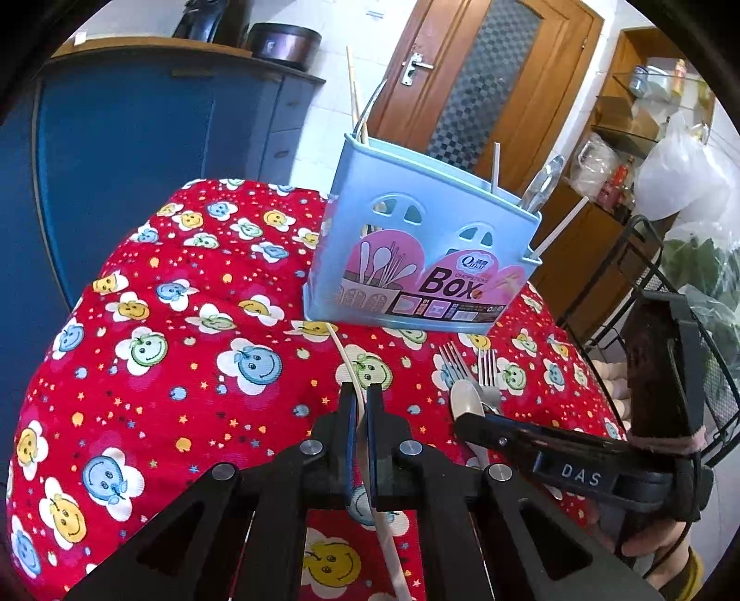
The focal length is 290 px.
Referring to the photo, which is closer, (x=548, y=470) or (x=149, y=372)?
(x=548, y=470)

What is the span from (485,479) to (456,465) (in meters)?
0.010

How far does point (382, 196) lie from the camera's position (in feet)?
0.511

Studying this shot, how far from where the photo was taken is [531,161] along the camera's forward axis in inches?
42.49

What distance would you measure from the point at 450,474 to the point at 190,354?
0.155 m

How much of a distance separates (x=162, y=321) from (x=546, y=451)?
0.247 metres

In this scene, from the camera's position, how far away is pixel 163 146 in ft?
1.323

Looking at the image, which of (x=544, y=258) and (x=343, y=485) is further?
(x=544, y=258)

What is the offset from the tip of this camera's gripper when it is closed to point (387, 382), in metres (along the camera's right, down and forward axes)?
(0.016, 0.010, 0.058)

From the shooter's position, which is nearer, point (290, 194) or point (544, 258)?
point (290, 194)

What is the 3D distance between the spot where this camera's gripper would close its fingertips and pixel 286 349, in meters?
0.069

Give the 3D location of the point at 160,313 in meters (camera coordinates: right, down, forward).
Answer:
(-0.154, -0.003, 0.177)

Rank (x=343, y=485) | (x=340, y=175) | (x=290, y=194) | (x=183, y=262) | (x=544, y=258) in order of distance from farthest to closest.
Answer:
(x=544, y=258) > (x=290, y=194) > (x=183, y=262) > (x=340, y=175) > (x=343, y=485)

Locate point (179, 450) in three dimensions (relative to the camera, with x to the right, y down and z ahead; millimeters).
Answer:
(-97, 71, 115)

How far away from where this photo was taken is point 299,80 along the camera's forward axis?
82.1cm

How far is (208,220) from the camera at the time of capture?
28.0 centimetres

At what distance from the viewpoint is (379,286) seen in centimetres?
19.9

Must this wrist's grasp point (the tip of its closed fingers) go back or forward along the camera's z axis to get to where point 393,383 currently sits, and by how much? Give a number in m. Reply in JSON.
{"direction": "forward", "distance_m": 0.060}

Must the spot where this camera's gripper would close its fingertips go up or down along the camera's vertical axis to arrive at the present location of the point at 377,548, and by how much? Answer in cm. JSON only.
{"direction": "down", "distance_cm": 8.5}

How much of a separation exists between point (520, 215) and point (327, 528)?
0.228 metres

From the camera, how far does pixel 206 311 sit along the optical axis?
7.72 inches

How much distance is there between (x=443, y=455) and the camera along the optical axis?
0.075 m

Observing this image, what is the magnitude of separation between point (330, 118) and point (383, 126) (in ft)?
0.850

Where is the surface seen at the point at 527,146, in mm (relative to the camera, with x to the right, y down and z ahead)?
(791, -824, 1037)

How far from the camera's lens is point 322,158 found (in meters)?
1.262

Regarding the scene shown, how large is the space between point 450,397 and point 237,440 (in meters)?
0.146

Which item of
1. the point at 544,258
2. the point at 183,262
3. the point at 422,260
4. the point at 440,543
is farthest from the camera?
the point at 544,258
